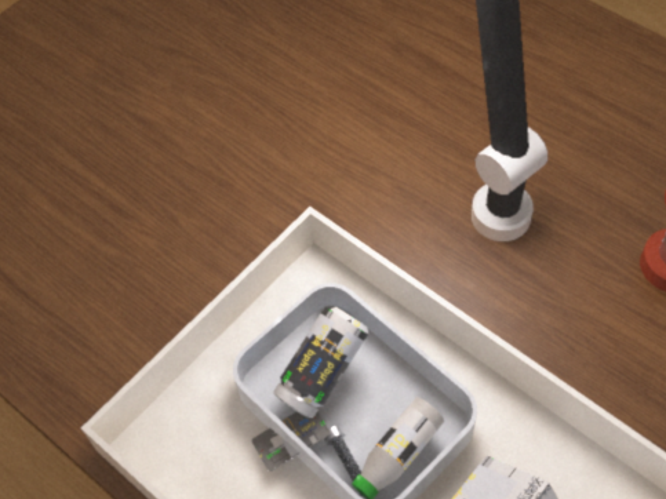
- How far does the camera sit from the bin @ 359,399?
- about 46.5 inches
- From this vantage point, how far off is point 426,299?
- about 46.8 inches
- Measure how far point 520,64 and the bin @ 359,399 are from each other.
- about 17.6 inches
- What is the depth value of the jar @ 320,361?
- about 43.8 inches
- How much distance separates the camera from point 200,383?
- about 47.4 inches
